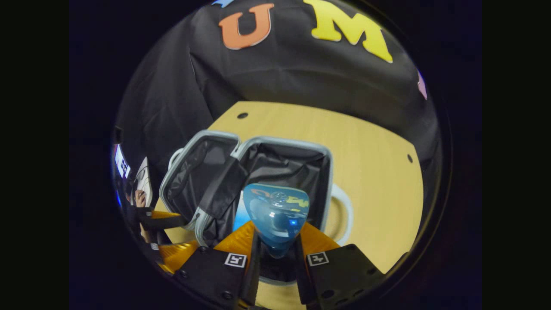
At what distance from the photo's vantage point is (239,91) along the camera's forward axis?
64.5 centimetres

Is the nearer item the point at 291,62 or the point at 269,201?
the point at 269,201

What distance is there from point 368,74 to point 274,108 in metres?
0.451

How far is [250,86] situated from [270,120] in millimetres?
268

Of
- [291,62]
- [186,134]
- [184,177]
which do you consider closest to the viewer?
[184,177]

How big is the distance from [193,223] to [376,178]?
48.5 cm

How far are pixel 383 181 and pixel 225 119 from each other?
2.213 feet

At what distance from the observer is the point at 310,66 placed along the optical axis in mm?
410

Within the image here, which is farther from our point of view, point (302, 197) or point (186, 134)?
point (186, 134)

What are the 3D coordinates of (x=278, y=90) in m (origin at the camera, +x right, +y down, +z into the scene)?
(0.009, -0.359, 0.567)

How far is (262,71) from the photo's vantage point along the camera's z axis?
0.502m

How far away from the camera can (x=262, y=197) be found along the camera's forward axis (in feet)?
0.305

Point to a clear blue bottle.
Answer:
(276, 215)

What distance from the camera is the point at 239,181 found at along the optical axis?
30.3cm

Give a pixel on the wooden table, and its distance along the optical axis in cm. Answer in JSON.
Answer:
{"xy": [370, 172], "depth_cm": 32.3}

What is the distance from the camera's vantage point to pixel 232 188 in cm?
28.6

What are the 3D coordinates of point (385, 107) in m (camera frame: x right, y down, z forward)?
(0.451, -0.236, 0.389)

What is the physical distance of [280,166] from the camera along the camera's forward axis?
34.5 cm

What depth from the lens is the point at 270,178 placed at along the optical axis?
0.328 metres
